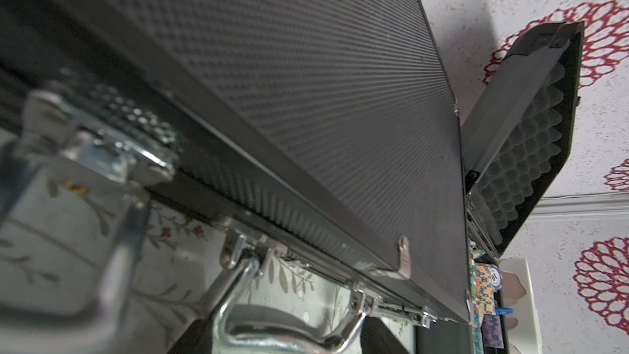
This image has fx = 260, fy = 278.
- For a straight-on approach to the curved silver handle near column 265, row 334, what lateral and vertical repositioning does the gripper need first?
A: left 12mm, up 20mm B: left 12mm, down 20mm
- B
- fingertips to the curved silver handle near column 265, row 334, forward component along the gripper's pointing direction only? In millimetres, please.
- 12mm
